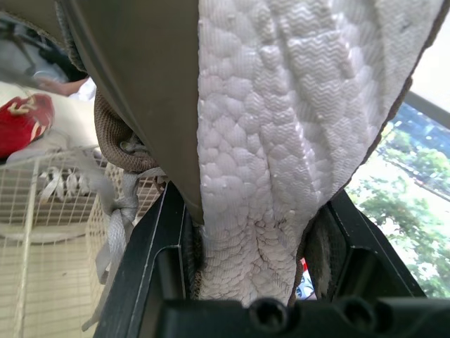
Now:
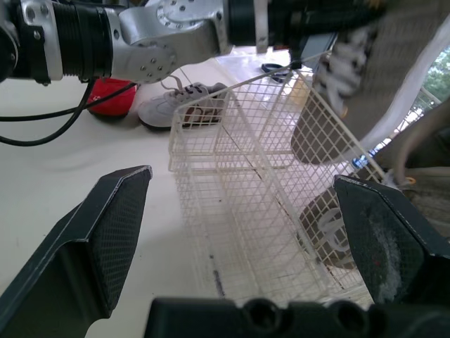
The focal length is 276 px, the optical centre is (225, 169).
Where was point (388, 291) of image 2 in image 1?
on the gripper
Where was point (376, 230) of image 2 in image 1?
on the gripper
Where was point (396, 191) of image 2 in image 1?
on the gripper
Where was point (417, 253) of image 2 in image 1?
on the gripper
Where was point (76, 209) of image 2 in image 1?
on the gripper
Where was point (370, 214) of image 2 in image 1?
on the gripper
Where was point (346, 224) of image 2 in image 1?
on the gripper
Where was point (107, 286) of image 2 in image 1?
on the gripper
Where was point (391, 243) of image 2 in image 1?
on the gripper
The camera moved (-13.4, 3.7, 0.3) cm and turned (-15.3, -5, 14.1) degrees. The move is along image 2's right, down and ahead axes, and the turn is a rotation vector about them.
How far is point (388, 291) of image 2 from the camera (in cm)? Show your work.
In image 1: it moves with the camera, so can't triangulate
Estimated depth ≈ 6.8 cm
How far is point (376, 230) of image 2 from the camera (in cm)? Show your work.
In image 1: it moves with the camera, so can't triangulate
Estimated depth ≈ 7.4 cm
